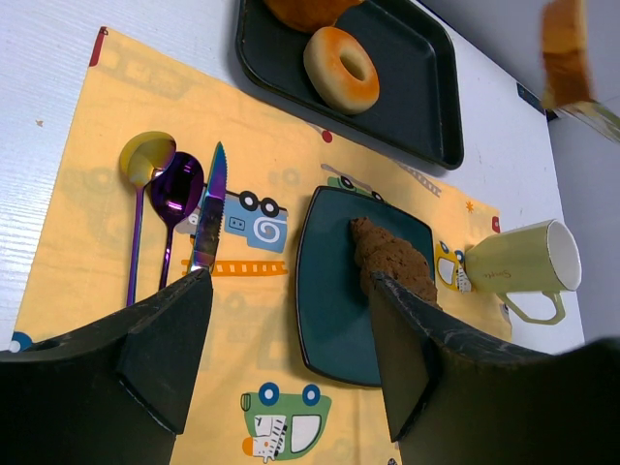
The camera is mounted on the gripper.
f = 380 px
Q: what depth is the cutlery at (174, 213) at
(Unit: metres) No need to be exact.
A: About 0.29 m.
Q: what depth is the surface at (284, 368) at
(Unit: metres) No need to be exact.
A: About 0.32 m.
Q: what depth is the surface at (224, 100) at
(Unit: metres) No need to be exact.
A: About 0.35 m.
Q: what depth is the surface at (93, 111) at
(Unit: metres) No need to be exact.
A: About 0.28 m.
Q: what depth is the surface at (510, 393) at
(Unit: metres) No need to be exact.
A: About 0.05 m.
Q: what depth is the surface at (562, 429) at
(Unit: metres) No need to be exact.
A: About 0.04 m.
